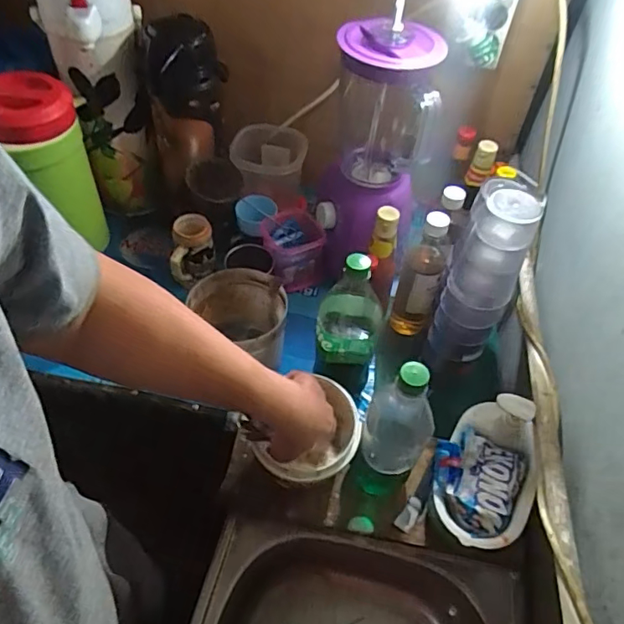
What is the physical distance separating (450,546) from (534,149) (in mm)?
749

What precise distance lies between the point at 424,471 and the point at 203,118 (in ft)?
2.247

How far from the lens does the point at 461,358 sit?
0.765 metres

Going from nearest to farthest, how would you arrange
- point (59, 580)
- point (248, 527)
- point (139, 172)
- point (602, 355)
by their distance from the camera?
point (59, 580), point (602, 355), point (248, 527), point (139, 172)

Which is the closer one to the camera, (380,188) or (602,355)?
(602,355)

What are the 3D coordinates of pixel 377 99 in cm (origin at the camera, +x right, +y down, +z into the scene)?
(10.2, -33.1, 80.5)

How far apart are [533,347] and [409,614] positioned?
0.427 meters

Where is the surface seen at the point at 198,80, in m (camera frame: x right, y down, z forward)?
(-0.192, -0.389, 0.874)

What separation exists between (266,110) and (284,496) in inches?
33.59

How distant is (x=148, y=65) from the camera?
34.58 inches

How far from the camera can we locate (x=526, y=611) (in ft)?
2.116

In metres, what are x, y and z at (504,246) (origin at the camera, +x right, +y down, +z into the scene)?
(0.228, -0.077, 0.606)

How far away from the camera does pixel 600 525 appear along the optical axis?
0.528 m

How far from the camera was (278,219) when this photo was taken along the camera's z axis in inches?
37.60

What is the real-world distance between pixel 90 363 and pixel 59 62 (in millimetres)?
634

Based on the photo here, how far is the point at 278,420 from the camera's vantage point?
0.514m

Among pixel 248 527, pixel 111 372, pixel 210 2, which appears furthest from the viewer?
pixel 210 2

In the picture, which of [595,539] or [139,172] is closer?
[595,539]

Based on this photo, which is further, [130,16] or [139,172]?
[139,172]

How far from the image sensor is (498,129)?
3.266ft

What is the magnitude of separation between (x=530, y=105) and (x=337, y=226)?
395mm

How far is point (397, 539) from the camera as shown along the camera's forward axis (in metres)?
0.677

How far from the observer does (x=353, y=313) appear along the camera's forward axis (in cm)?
72.8
